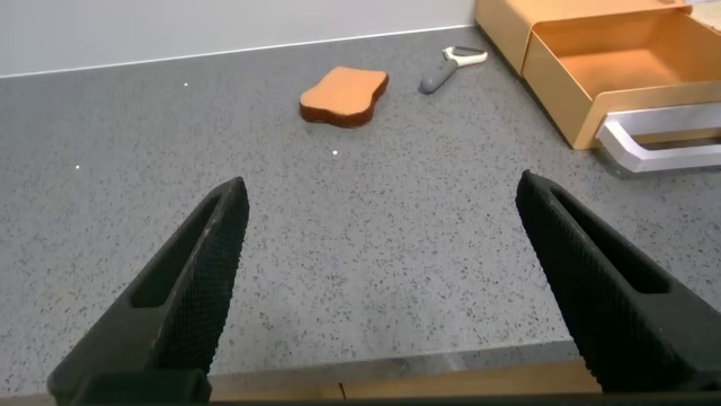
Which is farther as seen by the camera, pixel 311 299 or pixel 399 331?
pixel 311 299

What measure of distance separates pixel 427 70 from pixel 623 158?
291 mm

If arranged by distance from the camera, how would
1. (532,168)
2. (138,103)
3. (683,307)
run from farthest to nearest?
(138,103) > (532,168) > (683,307)

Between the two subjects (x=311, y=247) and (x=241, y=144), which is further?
(x=241, y=144)

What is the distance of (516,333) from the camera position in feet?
0.847

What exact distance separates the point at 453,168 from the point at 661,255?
18.9 centimetres

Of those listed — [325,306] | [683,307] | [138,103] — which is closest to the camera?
[683,307]

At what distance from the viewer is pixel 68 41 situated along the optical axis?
612 mm

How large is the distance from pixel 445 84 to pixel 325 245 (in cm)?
31.4

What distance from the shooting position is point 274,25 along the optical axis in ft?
2.038

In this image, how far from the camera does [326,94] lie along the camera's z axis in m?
0.471

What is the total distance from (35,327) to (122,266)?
73 millimetres

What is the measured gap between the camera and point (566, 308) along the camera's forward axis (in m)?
0.093

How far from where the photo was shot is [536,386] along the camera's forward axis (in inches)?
10.06

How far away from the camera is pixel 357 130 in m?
0.446

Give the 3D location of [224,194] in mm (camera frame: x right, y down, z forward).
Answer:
(-37, -2, 104)

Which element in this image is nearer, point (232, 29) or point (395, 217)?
point (395, 217)

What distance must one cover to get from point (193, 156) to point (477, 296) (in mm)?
352

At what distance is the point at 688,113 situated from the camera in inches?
14.28

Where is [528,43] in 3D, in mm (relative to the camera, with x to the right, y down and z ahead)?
(224, -202, 460)

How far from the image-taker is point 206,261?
0.283 feet

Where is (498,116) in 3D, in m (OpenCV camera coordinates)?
(0.178, -0.104, 0.444)
